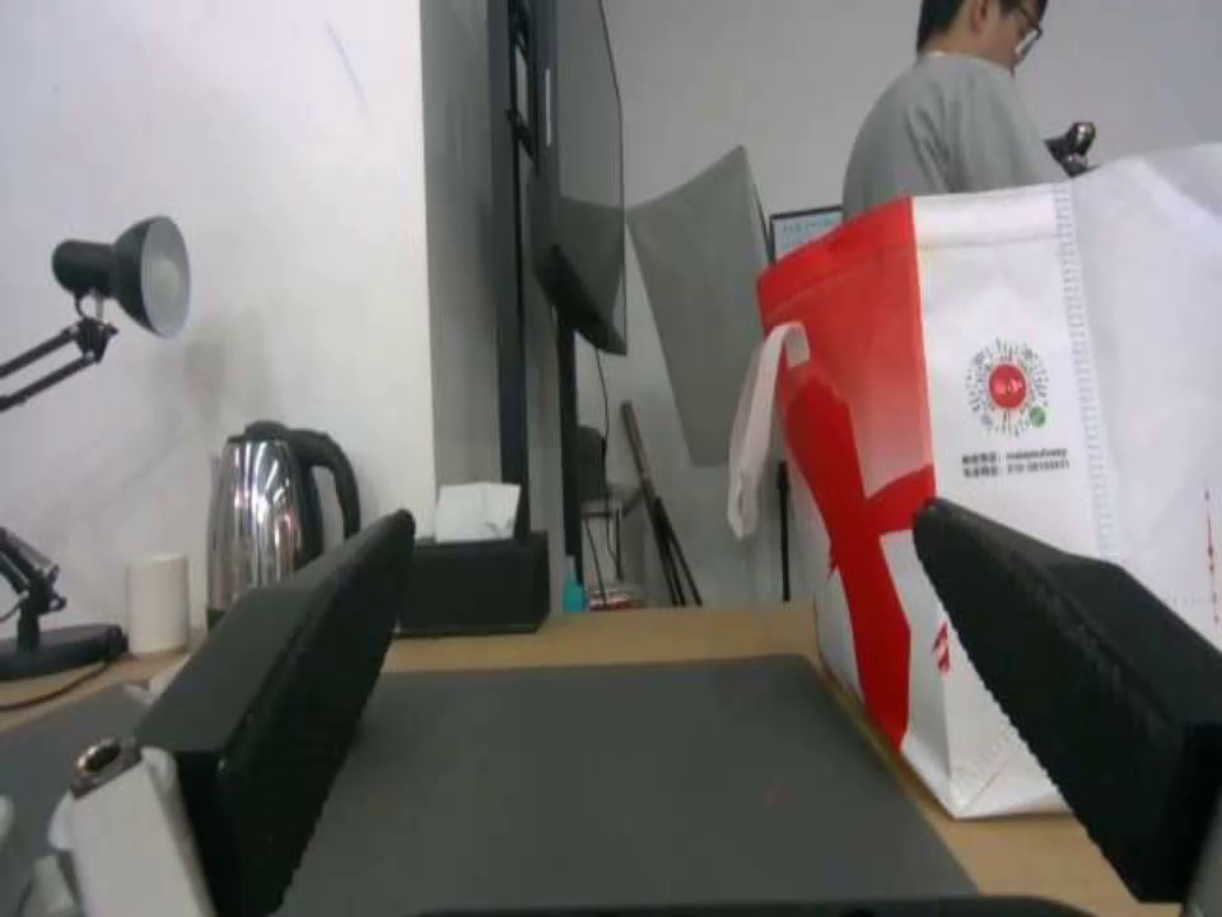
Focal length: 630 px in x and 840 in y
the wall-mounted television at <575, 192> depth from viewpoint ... 1.010m.
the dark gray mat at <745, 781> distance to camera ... 0.426m.
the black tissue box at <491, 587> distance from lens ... 0.838m.
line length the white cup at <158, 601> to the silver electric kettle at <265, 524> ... 0.147m.
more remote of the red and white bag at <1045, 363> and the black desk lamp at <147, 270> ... The black desk lamp.
